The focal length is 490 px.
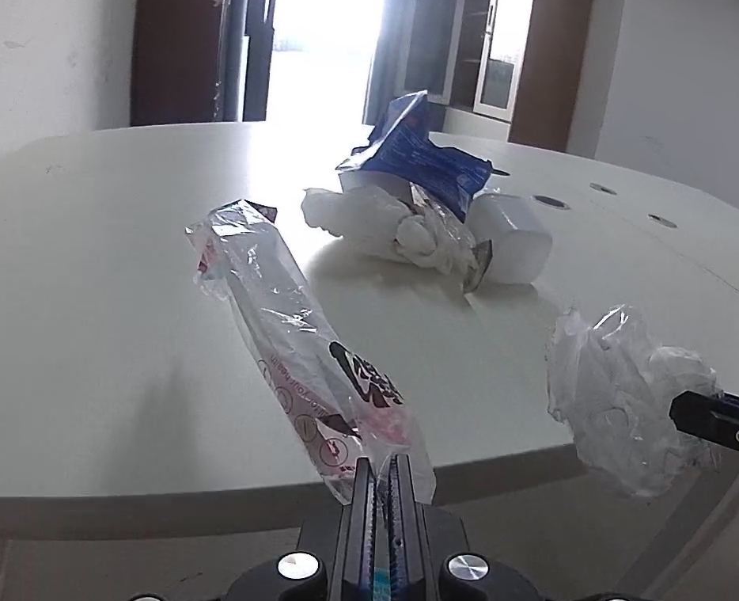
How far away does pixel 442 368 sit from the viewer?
0.954 feet

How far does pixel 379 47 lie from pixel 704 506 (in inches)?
134.22

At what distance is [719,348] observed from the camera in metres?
0.372

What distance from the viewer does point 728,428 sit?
0.169 meters

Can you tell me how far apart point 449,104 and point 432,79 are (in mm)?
237

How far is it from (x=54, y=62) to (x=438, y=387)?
5.010ft

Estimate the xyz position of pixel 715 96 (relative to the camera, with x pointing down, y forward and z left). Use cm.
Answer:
(-134.4, 226.6, -210.8)

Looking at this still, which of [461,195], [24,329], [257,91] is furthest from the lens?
[257,91]

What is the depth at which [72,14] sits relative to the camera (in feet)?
3.839

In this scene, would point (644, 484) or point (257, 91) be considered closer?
point (644, 484)

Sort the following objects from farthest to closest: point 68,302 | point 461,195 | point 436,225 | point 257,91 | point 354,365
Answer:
1. point 257,91
2. point 461,195
3. point 436,225
4. point 68,302
5. point 354,365

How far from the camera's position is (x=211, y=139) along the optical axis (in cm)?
91.1

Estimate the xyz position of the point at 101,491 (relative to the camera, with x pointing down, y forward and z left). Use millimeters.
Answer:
(78, 174, 116)

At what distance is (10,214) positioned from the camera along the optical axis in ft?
1.573

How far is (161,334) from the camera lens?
0.286 meters

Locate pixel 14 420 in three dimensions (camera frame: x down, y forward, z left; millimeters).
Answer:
(56, 199, 186)

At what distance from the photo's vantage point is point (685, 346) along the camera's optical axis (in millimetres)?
363

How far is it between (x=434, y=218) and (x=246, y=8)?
333.5 centimetres

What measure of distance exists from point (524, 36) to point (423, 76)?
104.6 cm

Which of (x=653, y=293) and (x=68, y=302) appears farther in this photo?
(x=653, y=293)

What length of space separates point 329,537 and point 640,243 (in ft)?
2.271

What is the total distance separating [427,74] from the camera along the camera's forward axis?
317.8 centimetres

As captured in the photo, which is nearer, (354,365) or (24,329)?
(354,365)
